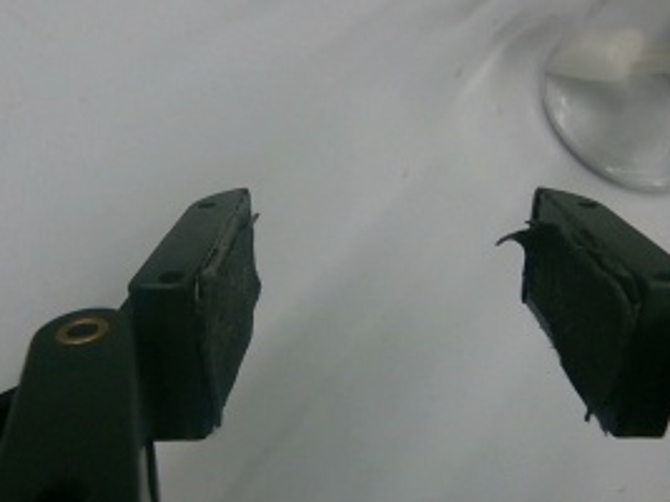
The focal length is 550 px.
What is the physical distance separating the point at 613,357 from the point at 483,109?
155mm

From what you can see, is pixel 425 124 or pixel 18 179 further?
pixel 425 124

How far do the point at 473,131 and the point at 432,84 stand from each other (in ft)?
0.084

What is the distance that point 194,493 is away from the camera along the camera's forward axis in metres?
0.146

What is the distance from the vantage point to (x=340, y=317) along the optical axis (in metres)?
0.171

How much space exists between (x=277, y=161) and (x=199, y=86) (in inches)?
1.60

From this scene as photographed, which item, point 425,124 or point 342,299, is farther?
point 425,124

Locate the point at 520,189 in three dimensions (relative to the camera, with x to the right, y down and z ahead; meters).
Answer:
(0.069, -0.023, 0.200)

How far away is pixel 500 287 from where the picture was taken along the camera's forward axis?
0.601 ft

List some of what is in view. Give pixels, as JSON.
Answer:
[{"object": "cotton swab", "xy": [626, 56]}]

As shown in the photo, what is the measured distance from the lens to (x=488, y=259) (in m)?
0.187

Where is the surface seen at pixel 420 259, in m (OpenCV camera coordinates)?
(0.029, 0.003, 0.183)

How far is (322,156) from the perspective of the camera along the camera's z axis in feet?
0.631

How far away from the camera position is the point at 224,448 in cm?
15.1

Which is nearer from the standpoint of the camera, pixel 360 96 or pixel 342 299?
pixel 342 299

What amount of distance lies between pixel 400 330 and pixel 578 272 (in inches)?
3.55

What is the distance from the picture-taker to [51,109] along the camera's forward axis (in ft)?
0.602

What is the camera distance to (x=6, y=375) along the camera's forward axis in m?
0.151
